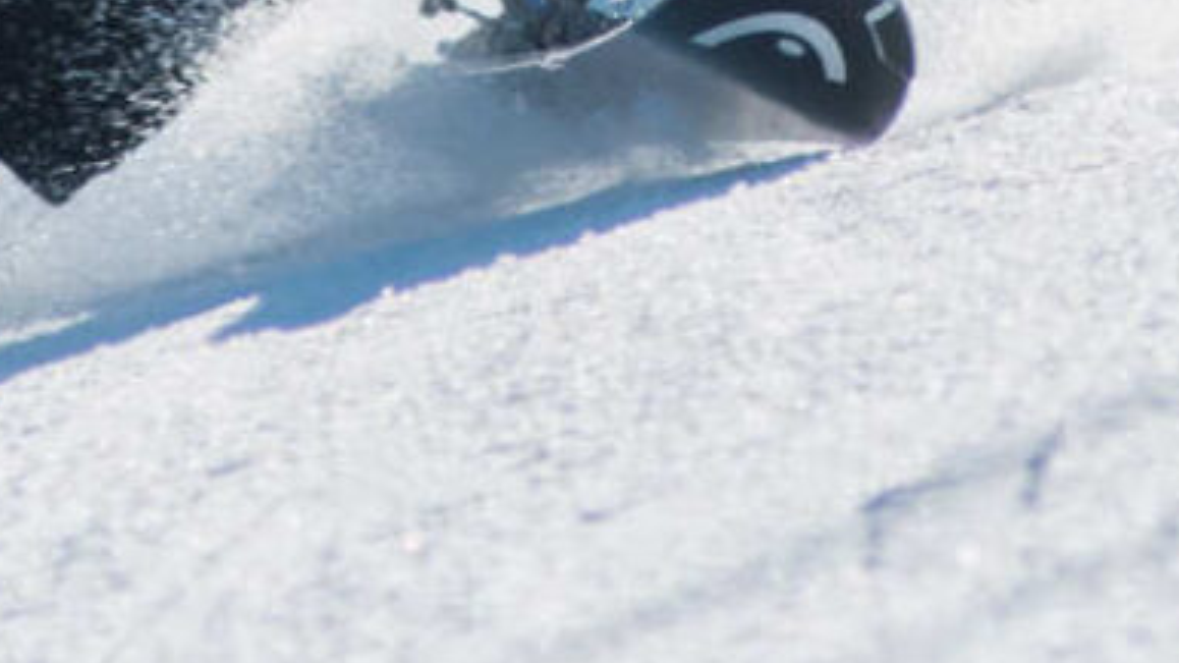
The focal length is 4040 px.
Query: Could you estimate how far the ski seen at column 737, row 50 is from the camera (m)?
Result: about 1.86 metres
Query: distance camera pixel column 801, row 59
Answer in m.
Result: about 1.85 metres
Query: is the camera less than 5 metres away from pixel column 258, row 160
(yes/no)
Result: yes
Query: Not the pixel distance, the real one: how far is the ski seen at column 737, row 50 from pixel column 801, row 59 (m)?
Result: about 0.03 metres
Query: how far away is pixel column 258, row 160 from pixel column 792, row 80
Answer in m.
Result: about 0.33 metres
